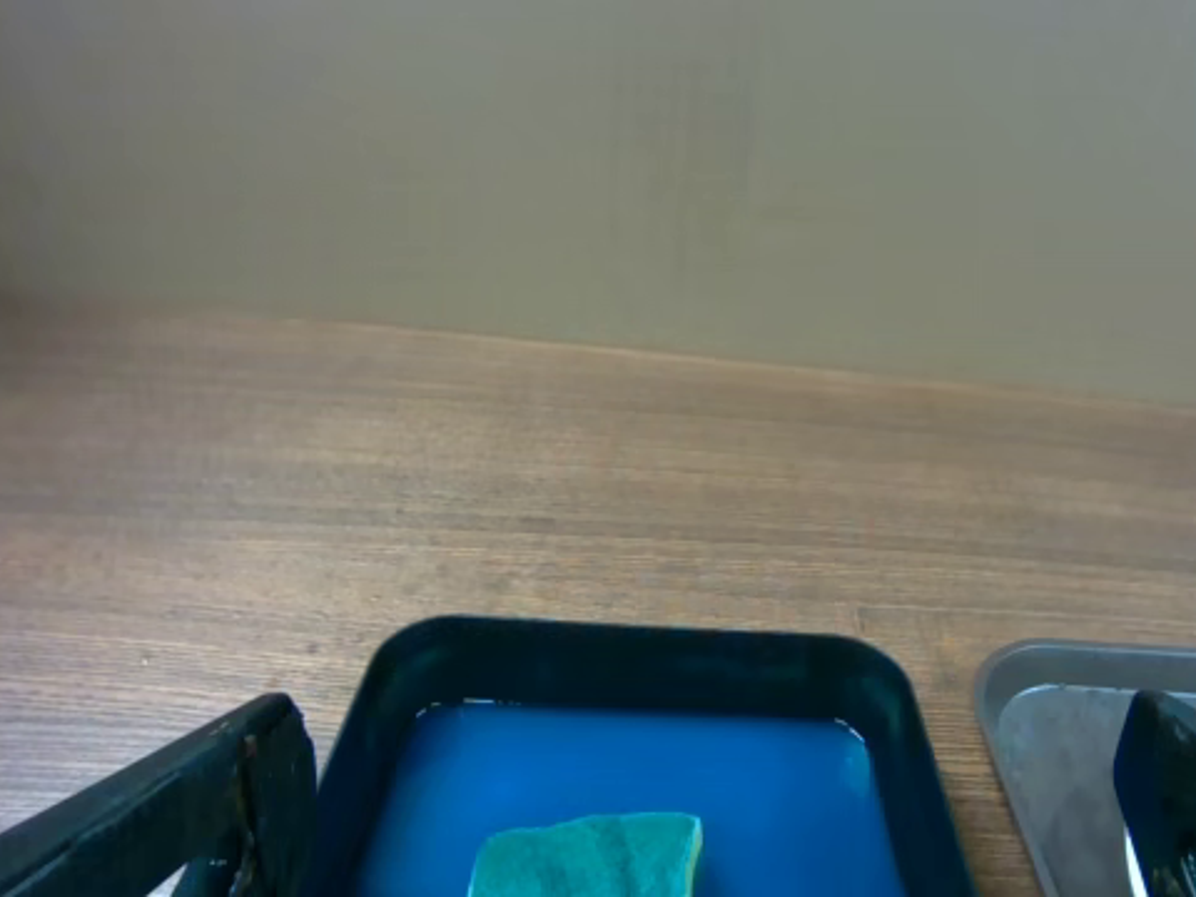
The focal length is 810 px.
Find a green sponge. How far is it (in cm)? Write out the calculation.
Position in the image: (584, 855)
Edge pixels: (477, 854), (701, 854)
Span in the image = 701 − 477 = 224 px
True span ≈ 6.4 cm
Depth = focal length × true span / span in the image = 810 × 6.4 / 224 = 23.1 cm
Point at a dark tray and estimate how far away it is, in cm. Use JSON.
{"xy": [1065, 746], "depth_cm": 32.1}
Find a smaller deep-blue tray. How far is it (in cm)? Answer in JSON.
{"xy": [641, 654], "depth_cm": 30.2}
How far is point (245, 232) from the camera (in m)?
0.588
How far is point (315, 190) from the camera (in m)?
0.570
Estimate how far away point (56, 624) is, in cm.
32.6
